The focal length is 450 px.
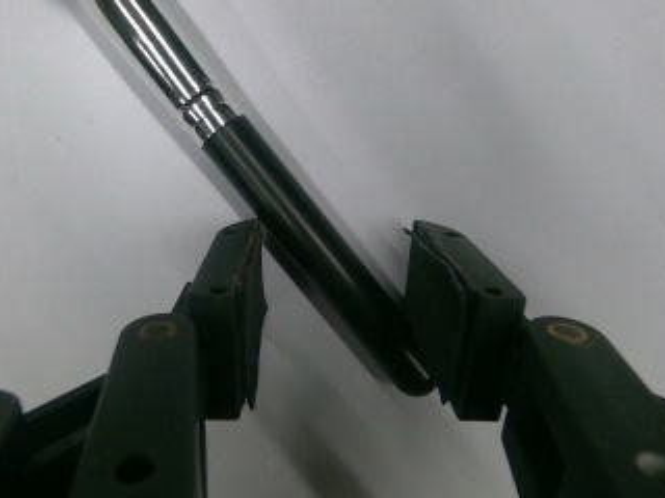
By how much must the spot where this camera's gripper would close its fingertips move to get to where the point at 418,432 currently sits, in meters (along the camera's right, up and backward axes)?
(0.021, -0.040, -0.002)

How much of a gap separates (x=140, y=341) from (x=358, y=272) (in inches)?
1.95

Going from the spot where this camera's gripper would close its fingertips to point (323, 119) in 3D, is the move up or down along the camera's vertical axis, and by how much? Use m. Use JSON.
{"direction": "up", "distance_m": 0.037}

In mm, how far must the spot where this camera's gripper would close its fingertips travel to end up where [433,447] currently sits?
50

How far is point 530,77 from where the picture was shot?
11.2cm

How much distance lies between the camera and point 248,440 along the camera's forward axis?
4.36 inches

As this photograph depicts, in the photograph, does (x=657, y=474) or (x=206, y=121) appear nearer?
(x=657, y=474)

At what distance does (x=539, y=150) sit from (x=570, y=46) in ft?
0.085

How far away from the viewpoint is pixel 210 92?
93mm

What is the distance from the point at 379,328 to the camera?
3.86 inches

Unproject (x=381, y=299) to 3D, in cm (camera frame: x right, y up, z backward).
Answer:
(1.0, -1.1, -9.9)

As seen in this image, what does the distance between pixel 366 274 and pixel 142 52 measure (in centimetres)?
6.7

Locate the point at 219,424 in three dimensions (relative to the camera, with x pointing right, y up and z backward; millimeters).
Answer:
(-28, -43, -110)

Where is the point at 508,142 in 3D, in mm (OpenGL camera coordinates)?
(42, 26, -113)

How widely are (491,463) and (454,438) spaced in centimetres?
1.2

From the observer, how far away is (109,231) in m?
0.104

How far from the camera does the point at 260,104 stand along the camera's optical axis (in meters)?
0.106

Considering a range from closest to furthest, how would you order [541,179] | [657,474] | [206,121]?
1. [657,474]
2. [206,121]
3. [541,179]

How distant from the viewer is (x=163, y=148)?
0.104 meters

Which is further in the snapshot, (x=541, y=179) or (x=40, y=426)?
(x=541, y=179)

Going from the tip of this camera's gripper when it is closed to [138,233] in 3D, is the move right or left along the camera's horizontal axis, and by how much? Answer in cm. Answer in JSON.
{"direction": "left", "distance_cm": 4.7}

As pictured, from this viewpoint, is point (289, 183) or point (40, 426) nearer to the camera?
point (40, 426)

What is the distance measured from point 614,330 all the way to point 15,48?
0.527ft

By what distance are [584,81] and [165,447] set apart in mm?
120

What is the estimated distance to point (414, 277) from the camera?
9.0 cm

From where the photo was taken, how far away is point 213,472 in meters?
0.110

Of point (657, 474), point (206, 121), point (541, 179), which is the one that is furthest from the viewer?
point (541, 179)
